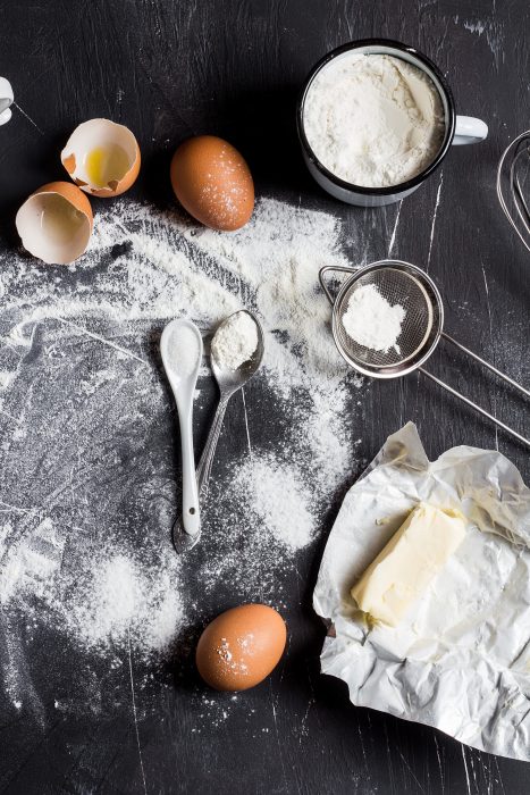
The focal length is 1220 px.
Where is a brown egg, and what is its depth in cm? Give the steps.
Location: (212, 183)
Edges: (187, 140), (240, 227)
Size in pixels = √((240 − 187)² + (227 − 140)²) = 102 px
Actual size ≈ 5.6 cm
Distance from the camera = focal length × actual size ÷ size in pixels = 1220 × 5.6 ÷ 102 = 67.0 cm
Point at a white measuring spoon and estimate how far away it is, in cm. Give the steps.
Location: (183, 390)
Edges: (178, 319), (192, 535)
Size in pixels = √((192 − 178)² + (535 − 319)²) = 216 px
Actual size ≈ 12.3 cm
Distance from the camera = focal length × actual size ÷ size in pixels = 1220 × 12.3 ÷ 216 = 69.5 cm
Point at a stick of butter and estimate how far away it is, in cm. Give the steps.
Location: (409, 562)
Edges: (369, 614), (452, 509)
Size in pixels = √((452 − 369)² + (614 − 509)²) = 134 px
Actual size ≈ 7.4 cm
Distance from the camera = focal length × actual size ÷ size in pixels = 1220 × 7.4 ÷ 134 = 67.4 cm
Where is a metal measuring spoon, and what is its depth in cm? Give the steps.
Location: (209, 452)
Edges: (177, 550), (252, 314)
Size in pixels = √((252 − 177)² + (550 − 314)²) = 248 px
Actual size ≈ 14.1 cm
Distance from the camera = focal length × actual size ÷ size in pixels = 1220 × 14.1 ÷ 248 = 69.4 cm
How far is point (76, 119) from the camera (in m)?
0.702
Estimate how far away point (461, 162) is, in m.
0.715
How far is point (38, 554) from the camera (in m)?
0.694
